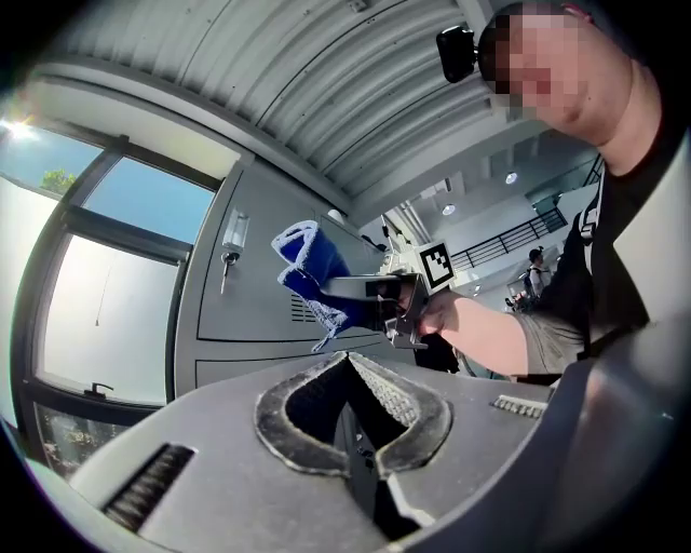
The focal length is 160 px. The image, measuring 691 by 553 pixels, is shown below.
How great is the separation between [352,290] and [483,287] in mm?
6973

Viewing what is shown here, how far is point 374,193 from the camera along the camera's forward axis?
5.228 feet

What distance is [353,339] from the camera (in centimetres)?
45.8

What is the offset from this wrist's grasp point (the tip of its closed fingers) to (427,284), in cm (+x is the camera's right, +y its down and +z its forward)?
(9.6, -4.2, 8.5)

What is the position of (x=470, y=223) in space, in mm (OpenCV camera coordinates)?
(4543, -1909, 4955)

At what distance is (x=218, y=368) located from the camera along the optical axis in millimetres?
191

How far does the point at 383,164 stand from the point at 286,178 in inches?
37.61

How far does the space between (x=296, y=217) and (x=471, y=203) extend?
20.897 ft

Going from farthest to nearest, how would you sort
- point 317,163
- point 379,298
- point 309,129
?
point 317,163 → point 309,129 → point 379,298

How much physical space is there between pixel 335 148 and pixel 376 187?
58.2 centimetres

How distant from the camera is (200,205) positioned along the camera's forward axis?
34.60 inches

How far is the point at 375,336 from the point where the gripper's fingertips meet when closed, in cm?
47.5

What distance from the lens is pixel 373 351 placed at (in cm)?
50.5

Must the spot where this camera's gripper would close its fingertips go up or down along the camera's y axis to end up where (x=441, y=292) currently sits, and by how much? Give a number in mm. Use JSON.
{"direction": "up", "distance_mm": 29}

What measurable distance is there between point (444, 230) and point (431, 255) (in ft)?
21.766

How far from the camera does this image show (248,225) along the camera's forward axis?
1.056ft

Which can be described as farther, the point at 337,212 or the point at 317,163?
the point at 317,163

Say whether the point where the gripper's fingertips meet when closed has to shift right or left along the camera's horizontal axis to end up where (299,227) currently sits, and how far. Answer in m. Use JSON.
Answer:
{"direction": "left", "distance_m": 0.061}

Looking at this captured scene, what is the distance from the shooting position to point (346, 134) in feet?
3.687

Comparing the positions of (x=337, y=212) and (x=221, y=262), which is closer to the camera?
(x=221, y=262)

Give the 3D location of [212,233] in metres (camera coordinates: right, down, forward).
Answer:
(-0.251, -0.078, 0.252)

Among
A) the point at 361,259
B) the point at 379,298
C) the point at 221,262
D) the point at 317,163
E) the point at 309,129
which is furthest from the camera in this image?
the point at 317,163

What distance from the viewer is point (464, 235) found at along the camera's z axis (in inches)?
199.16

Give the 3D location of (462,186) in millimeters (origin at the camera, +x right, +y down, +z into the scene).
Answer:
(3587, -2732, 4003)

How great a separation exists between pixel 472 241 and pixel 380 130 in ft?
18.448

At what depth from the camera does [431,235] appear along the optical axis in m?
5.765

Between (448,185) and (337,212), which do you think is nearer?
(337,212)
